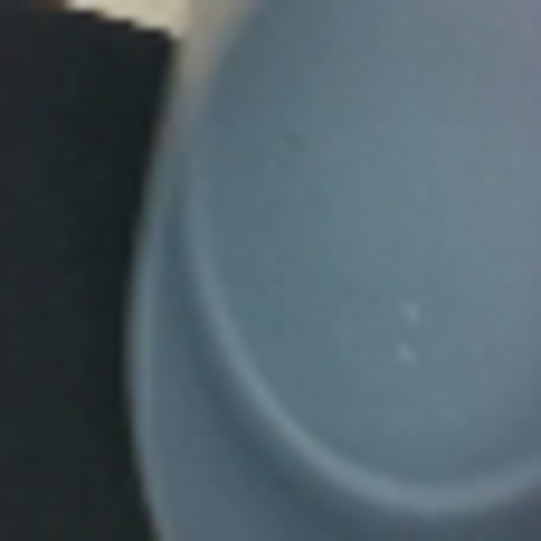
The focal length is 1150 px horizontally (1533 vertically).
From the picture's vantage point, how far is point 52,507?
0.24 meters

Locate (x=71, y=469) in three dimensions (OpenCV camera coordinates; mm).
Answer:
(-40, 30, 235)

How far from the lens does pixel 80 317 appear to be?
22.4 cm

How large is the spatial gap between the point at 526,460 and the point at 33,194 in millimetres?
101

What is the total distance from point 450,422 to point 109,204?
0.07 meters

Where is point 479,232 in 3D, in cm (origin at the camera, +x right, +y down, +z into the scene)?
(3.8, -0.5, 20.8)

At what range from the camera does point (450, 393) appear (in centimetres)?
21.8

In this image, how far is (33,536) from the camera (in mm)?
239

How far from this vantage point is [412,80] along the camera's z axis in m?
0.20

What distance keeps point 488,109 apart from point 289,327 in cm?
4.6

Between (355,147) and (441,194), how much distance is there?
17 millimetres

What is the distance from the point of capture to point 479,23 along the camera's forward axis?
0.637 ft

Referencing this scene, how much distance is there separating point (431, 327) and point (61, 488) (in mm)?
80

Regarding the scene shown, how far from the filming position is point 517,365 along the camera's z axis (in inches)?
8.51

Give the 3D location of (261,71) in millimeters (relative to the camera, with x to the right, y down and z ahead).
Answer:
(-2, -26, 196)

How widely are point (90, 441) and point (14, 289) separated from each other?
0.03m

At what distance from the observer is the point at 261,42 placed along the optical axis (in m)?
0.20

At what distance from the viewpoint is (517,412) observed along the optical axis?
21.8 centimetres
